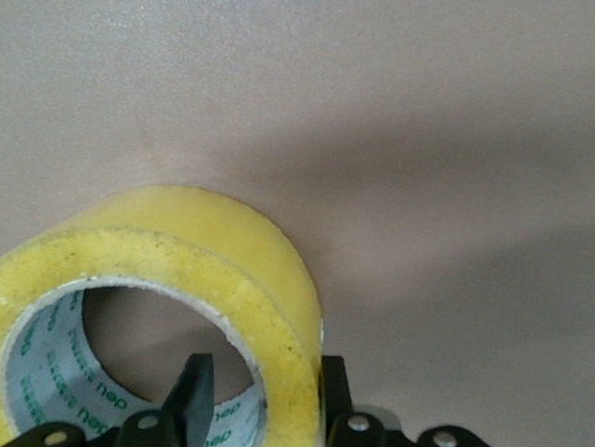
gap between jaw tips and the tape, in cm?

Approx. 7.5 cm

